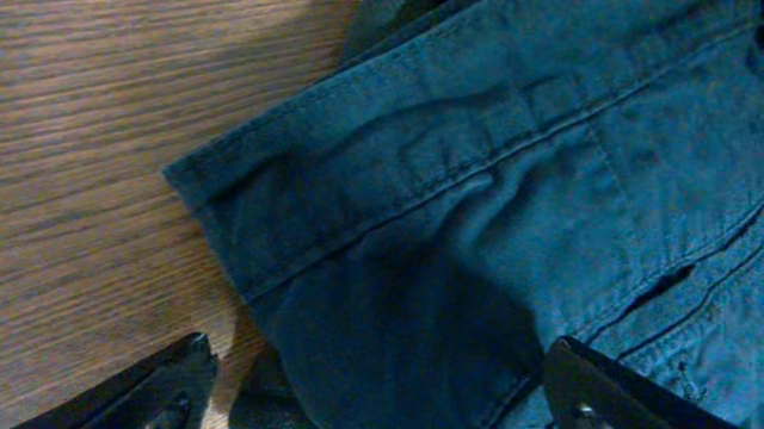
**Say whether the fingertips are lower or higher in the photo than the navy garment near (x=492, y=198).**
lower

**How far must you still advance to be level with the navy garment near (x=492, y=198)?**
approximately 22 millimetres

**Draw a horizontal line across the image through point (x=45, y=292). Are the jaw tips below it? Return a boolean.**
true

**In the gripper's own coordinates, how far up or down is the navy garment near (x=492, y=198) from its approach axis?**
up: 33 millimetres

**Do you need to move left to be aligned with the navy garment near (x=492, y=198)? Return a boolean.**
false

